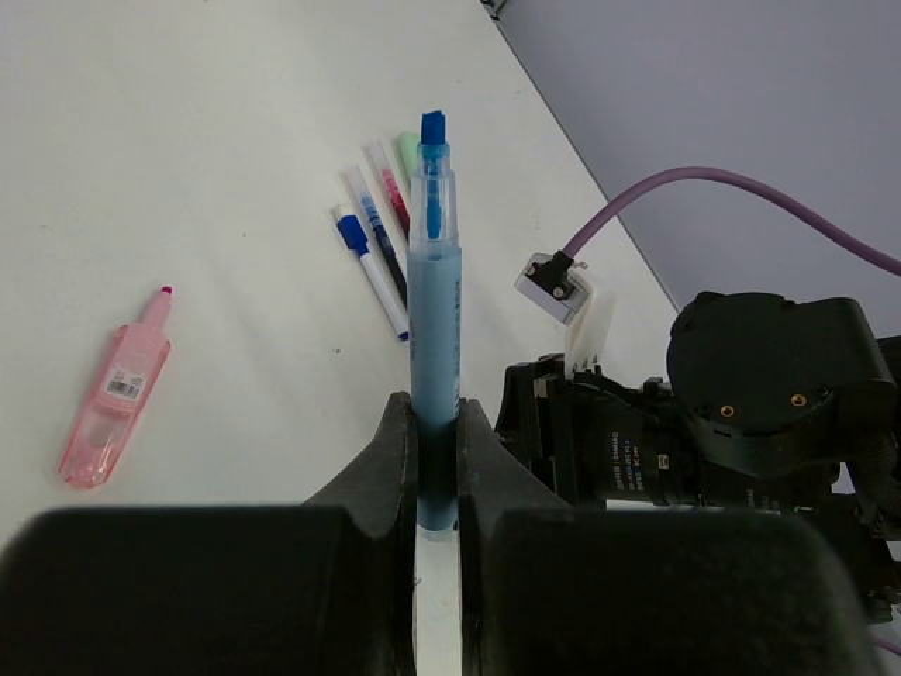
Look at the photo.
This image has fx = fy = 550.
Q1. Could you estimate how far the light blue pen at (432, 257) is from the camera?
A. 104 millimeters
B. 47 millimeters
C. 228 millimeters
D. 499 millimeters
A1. A

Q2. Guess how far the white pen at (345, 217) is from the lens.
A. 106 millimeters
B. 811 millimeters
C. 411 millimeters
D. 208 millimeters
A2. C

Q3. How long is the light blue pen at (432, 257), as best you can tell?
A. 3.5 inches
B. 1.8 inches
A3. A

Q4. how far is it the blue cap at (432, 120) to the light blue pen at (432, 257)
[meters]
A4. 0.024 meters

